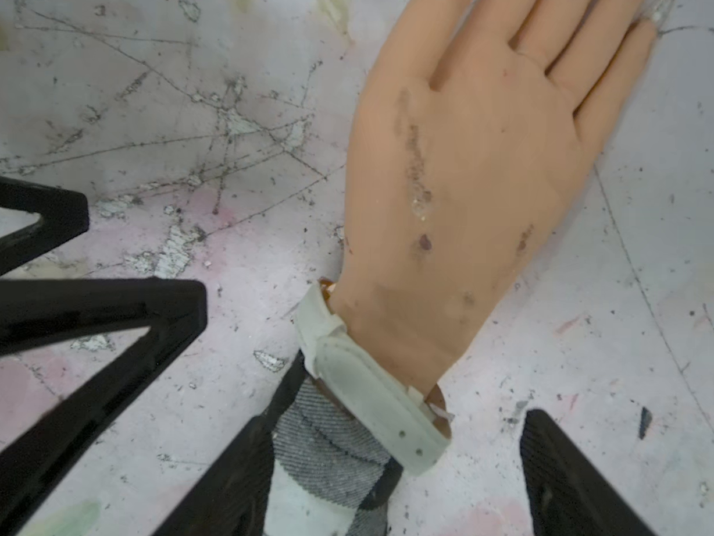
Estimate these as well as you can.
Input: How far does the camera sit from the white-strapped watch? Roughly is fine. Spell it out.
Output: Eleven centimetres.
